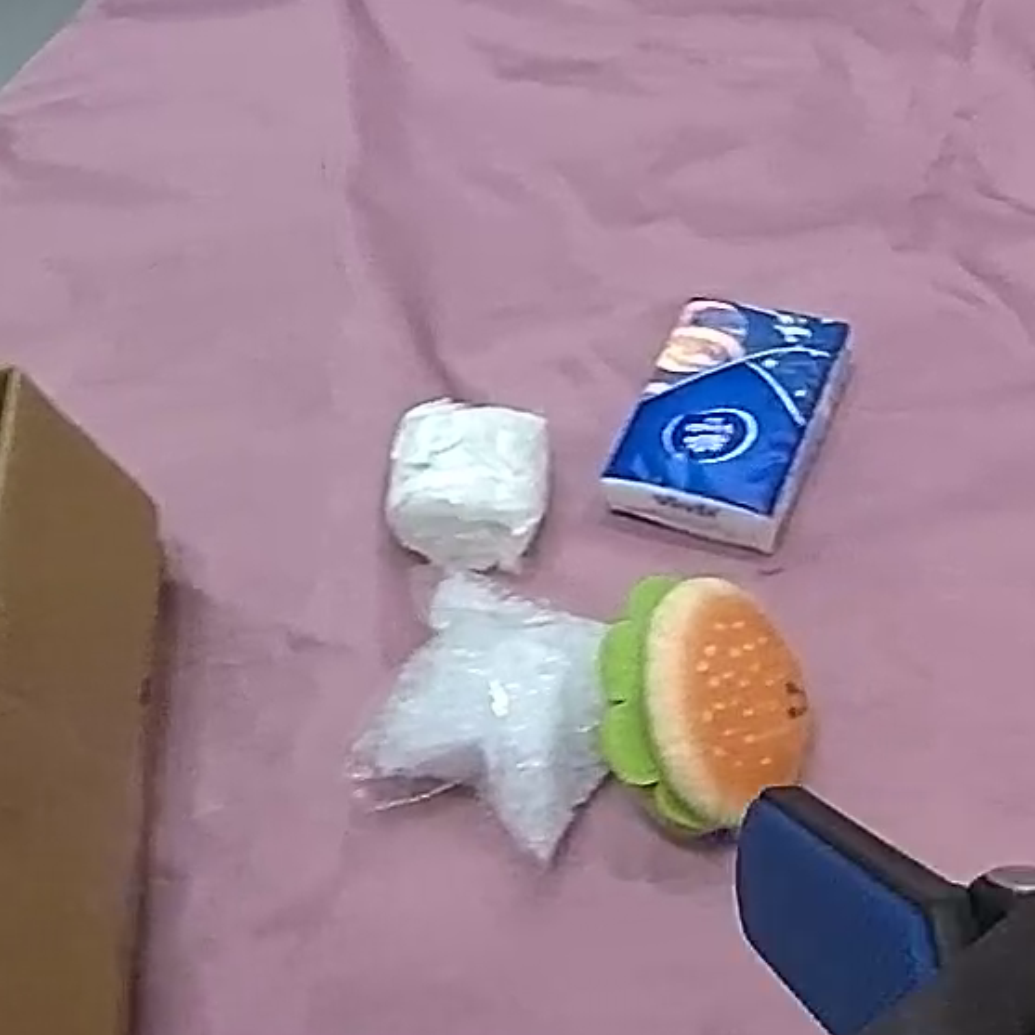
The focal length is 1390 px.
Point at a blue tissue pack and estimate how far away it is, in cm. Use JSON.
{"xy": [729, 428], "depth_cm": 36.2}
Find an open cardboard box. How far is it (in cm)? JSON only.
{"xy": [60, 593], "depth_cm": 33.7}
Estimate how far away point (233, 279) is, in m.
0.48
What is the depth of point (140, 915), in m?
0.35
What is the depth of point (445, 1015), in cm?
31.1
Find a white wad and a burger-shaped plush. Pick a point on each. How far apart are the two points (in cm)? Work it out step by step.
White wad: pixel (463, 484), depth ≈ 36.6 cm
Burger-shaped plush: pixel (720, 705), depth ≈ 29.5 cm
Gap across the image ≈ 6.9 cm
Depth gap = 36.6 - 29.5 = 7.1 cm
Distance = √(gap across the image² + depth gap²) = √(6.9² + 7.1²) = 9.9 cm
